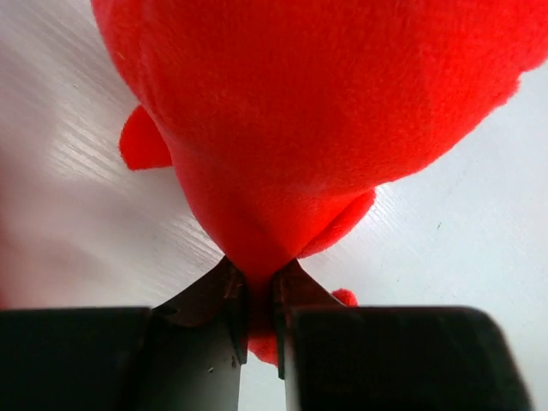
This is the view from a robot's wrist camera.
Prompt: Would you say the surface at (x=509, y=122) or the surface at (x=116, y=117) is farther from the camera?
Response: The surface at (x=509, y=122)

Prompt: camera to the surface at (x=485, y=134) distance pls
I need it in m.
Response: 0.195 m

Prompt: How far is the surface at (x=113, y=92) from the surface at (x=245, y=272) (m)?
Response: 0.095 m

